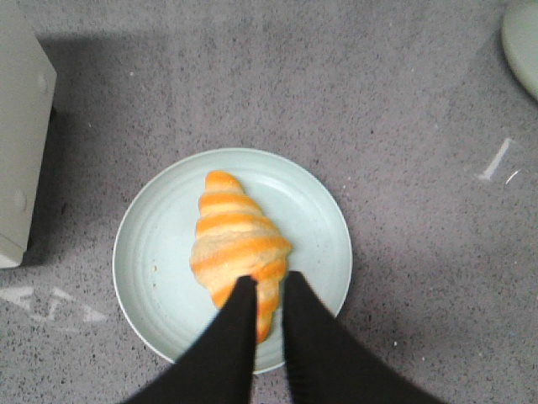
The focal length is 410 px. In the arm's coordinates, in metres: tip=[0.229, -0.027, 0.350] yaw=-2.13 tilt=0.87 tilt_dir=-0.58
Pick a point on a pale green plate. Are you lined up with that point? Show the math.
Pale green plate: pixel (165, 305)
Going straight down, the gripper lands at: (274, 305)
Gap right in the picture ≈ -0.087 m
Gap up in the picture ≈ 0.060 m
Picture right, in the arm's axes = (cos(yaw), sin(yaw)) = (cos(-2.13), sin(-2.13)) = (-0.531, -0.848)
Picture up, in the arm's axes = (-sin(yaw), cos(yaw)) = (0.848, -0.531)
Move = gap right × picture right + gap up × picture up = -0.087 × (-0.531, -0.848) + 0.060 × (0.848, -0.531) = (0.097, 0.042) m
Goal = tip + move = (0.229, -0.027) + (0.097, 0.042) = (0.326, 0.015) m
Length of the move = √(0.097² + 0.042²) = 0.106 m
Lined up (within 0.02 m)? 0.106 ≥ 0.02, so no
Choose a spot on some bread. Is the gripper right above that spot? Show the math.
Bread: pixel (238, 243)
Going straight down, the gripper lands at: (274, 305)
Gap right in the picture ≈ -0.023 m
Gap up in the picture ≈ 0.095 m
Picture right, in the arm's axes = (cos(yaw), sin(yaw)) = (cos(-2.13), sin(-2.13)) = (-0.531, -0.848)
Picture up, in the arm's axes = (-sin(yaw), cos(yaw)) = (0.848, -0.531)
Move = gap right × picture right + gap up × picture up = -0.023 × (-0.531, -0.848) + 0.095 × (0.848, -0.531) = (0.093, -0.031) m
Goal = tip + move = (0.229, -0.027) + (0.093, -0.031) = (0.322, -0.058) m
Length of the move = √(0.093² + (-0.031)²) = 0.098 m
Lined up (within 0.02 m)? 0.098 ≥ 0.02, so no
